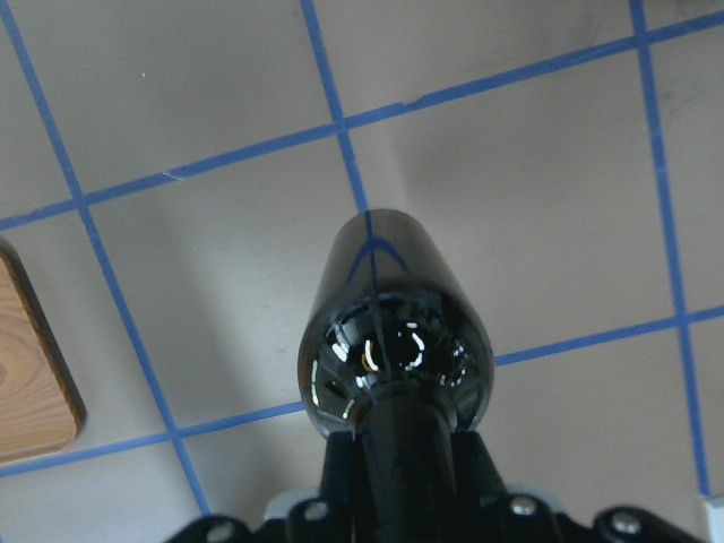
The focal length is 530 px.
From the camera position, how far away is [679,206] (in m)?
0.435

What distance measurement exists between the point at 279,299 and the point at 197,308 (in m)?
0.078

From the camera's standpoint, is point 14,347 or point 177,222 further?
point 14,347

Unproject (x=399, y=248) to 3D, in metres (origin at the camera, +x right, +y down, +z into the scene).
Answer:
(0.015, -0.010, 0.223)

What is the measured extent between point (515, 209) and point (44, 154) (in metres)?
0.409

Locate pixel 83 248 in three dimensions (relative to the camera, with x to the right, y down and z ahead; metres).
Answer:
(-0.255, -0.021, 0.478)

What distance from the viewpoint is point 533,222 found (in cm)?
44.6

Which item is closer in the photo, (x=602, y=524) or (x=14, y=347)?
(x=602, y=524)

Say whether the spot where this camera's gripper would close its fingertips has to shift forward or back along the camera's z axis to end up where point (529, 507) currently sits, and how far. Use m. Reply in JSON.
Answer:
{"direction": "back", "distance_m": 0.049}

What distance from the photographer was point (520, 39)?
0.410 m

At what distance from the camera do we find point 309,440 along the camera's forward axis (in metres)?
0.515

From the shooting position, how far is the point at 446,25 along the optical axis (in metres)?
0.411

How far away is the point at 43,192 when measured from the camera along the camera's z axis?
18.36 inches

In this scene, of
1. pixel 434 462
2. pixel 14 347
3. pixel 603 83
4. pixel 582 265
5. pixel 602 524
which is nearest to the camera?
pixel 602 524

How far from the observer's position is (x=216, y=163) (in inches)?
17.74

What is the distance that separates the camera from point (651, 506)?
20.02 inches

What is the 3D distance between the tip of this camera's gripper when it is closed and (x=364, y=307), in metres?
0.050

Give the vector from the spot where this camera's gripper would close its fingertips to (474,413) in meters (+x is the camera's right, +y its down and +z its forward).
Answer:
(0.025, -0.010, 0.018)

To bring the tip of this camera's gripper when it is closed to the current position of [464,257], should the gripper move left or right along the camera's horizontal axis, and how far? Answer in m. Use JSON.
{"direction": "right", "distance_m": 0.075}

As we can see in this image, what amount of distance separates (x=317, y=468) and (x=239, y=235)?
0.798 feet

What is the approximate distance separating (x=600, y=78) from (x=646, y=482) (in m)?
0.375

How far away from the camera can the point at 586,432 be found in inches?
19.39

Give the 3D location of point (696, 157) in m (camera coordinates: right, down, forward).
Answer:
(0.269, -0.092, 0.424)

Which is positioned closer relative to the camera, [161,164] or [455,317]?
[455,317]

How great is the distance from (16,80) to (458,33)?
0.371 metres

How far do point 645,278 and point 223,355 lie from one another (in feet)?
1.261

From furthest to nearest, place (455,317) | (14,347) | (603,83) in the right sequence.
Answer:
(14,347) > (603,83) > (455,317)
